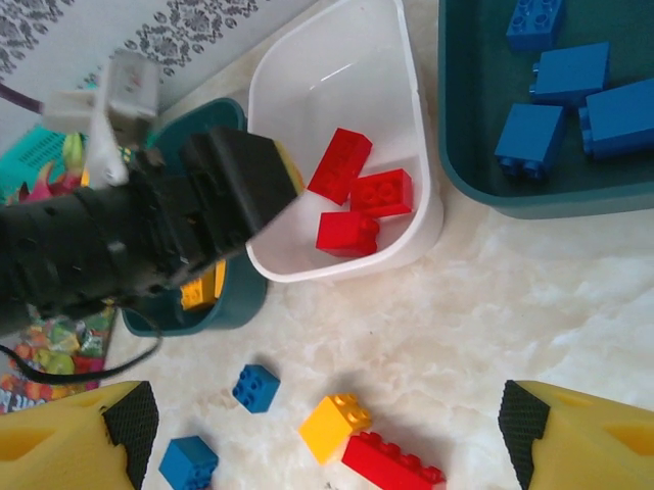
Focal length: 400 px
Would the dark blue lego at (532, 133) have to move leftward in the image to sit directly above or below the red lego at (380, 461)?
yes
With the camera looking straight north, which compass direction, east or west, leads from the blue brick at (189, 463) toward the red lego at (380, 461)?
east
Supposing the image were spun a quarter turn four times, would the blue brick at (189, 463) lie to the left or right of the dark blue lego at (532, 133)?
left
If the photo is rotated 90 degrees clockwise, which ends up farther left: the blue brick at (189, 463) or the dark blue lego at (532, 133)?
the blue brick
